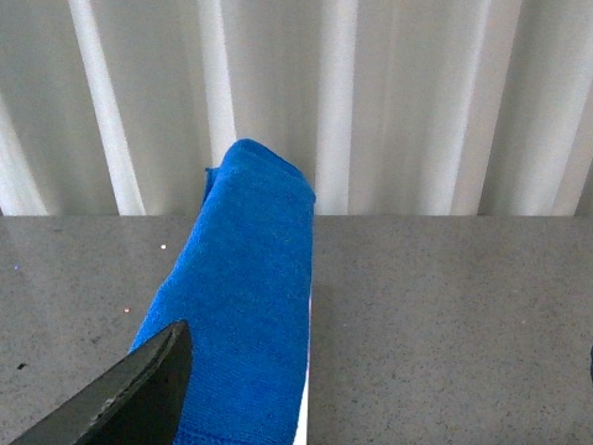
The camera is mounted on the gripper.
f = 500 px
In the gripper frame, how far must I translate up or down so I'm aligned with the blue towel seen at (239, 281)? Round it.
Down by 0.09 metres
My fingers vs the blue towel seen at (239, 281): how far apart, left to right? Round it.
Left by 0.07 metres
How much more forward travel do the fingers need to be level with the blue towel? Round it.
Approx. 0.16 metres
